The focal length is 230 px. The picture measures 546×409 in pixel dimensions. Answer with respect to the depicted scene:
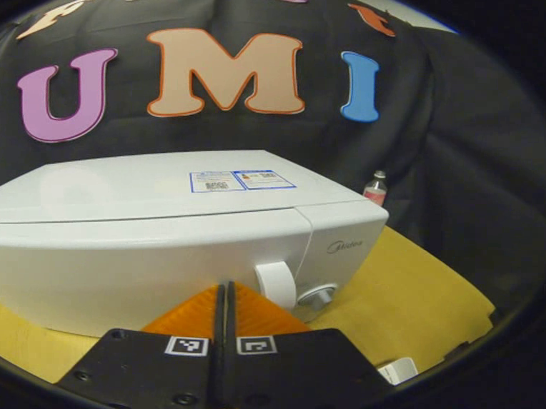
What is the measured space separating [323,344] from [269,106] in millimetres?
511

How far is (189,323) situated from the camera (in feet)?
0.283

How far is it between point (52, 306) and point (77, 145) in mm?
434

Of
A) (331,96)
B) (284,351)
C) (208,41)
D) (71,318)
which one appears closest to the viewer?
(284,351)

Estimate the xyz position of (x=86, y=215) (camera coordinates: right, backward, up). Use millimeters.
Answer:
(-124, -116, -9)

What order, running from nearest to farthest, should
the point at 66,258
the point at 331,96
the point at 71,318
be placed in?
the point at 66,258 < the point at 71,318 < the point at 331,96

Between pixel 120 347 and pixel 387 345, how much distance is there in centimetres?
35.7

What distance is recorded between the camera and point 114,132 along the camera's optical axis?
0.378 meters

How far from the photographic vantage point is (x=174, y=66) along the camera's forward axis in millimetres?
358

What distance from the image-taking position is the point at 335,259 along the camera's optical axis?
180 millimetres

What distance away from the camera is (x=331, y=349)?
69 mm

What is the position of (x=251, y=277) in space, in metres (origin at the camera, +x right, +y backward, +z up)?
(-0.013, -0.148, -0.056)

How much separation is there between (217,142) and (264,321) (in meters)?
0.459

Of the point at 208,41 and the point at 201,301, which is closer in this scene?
the point at 201,301

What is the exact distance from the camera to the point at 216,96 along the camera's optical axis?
0.427 m

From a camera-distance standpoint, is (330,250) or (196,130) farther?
(196,130)

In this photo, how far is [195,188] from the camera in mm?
187

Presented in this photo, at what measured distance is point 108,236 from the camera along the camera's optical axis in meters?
0.101

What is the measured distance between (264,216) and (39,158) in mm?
583

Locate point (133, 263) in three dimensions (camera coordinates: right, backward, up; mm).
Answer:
(-77, -107, -39)

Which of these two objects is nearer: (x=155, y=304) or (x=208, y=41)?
(x=155, y=304)

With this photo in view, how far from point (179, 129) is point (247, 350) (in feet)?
1.575

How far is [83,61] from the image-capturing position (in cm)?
26.2
